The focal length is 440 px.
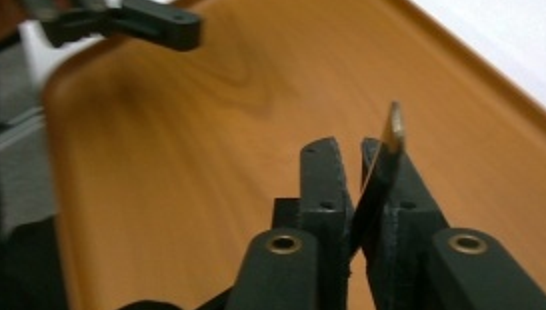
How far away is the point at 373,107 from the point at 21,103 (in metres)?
1.47

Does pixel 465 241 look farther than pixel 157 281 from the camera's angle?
No

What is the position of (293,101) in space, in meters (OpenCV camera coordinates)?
(0.014, -0.035, 0.283)

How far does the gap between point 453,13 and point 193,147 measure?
19.8 centimetres

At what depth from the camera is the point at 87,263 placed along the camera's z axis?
25.8 cm

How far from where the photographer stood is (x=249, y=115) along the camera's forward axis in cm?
28.7

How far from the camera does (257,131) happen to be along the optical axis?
0.28 meters

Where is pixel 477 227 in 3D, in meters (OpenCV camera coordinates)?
(0.099, 0.035, 0.204)

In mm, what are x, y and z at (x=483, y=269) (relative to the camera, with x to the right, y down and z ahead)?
(31, 17, 62)

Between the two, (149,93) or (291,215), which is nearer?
(291,215)

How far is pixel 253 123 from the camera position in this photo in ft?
0.93

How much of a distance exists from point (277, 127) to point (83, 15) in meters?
0.12

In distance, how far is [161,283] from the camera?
0.780ft

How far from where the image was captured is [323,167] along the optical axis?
0.306ft

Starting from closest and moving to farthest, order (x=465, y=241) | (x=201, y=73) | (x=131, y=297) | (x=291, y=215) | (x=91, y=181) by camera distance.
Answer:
(x=465, y=241)
(x=291, y=215)
(x=131, y=297)
(x=91, y=181)
(x=201, y=73)

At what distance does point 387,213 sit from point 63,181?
0.27 meters

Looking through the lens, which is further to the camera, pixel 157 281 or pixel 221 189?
pixel 221 189

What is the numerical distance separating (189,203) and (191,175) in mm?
20

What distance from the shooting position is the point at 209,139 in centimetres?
28.4

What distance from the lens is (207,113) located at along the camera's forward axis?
11.73 inches

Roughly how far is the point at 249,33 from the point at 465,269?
29.6 centimetres

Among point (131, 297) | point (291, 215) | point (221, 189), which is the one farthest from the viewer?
point (221, 189)

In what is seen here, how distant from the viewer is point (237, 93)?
0.30m
